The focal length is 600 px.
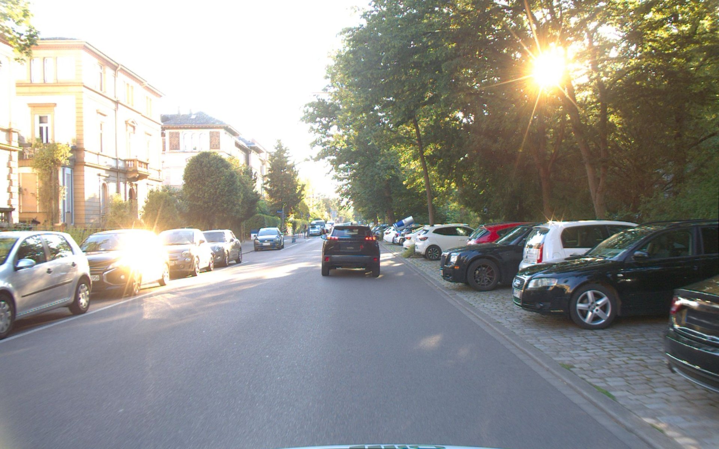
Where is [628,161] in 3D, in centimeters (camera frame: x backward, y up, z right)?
(-2302, 217, 1000)

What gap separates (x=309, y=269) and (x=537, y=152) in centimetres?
1157

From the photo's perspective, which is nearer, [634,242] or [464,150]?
[634,242]

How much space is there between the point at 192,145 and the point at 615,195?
6228 centimetres

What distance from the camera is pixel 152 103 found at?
5141cm

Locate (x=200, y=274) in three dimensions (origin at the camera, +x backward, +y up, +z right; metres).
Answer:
(-18.66, -1.59, -5.07)

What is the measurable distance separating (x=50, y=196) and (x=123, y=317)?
30.7 m

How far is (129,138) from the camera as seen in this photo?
149ft

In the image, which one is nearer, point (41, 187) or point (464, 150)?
point (464, 150)

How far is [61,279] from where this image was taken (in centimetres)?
1010

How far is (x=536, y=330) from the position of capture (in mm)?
8450

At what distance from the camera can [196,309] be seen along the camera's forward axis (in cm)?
997

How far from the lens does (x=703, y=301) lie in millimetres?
4635

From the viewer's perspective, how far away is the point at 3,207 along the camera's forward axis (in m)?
24.8

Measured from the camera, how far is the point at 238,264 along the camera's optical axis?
23.8m

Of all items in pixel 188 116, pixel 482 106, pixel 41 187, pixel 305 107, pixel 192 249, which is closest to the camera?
pixel 192 249

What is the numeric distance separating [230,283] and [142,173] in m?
34.0

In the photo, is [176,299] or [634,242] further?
[176,299]

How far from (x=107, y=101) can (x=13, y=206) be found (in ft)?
45.3

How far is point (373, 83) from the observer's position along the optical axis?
21227 mm

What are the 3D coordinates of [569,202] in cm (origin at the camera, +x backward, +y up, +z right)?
(-2814, 83, 950)

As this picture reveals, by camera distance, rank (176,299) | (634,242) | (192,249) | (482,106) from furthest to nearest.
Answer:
(482,106) → (192,249) → (176,299) → (634,242)

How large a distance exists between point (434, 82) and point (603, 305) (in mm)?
9942
